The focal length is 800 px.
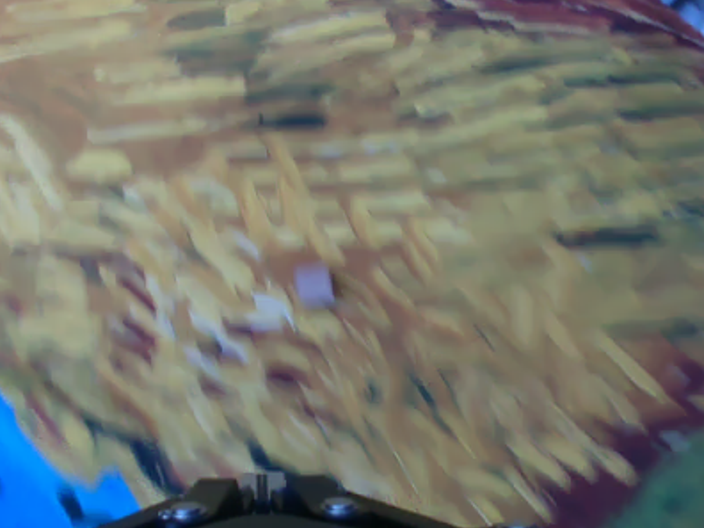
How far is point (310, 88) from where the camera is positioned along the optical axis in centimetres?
47.1

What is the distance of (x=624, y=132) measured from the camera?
19.20 inches

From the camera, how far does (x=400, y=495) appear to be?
0.485 m

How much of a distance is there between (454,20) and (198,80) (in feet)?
0.503

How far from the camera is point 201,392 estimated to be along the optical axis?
473 millimetres

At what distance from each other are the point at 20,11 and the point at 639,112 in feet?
1.198

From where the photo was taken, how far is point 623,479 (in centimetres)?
49.5

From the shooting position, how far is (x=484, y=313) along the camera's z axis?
0.485m

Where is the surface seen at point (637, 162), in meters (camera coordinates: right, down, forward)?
(0.166, -0.059, 0.489)

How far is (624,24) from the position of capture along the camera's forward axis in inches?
19.09

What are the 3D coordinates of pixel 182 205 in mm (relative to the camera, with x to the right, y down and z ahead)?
(-100, -35, 467)

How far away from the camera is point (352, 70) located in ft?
1.550

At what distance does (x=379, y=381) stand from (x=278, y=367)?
0.061 meters

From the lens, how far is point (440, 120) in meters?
0.478

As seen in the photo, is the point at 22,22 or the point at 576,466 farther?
the point at 576,466

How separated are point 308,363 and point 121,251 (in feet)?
0.425

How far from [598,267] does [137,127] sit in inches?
11.15

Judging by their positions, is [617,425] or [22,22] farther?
[617,425]

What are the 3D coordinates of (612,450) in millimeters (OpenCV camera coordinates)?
(153, 111, 494)

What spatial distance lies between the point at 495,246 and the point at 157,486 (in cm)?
24.7
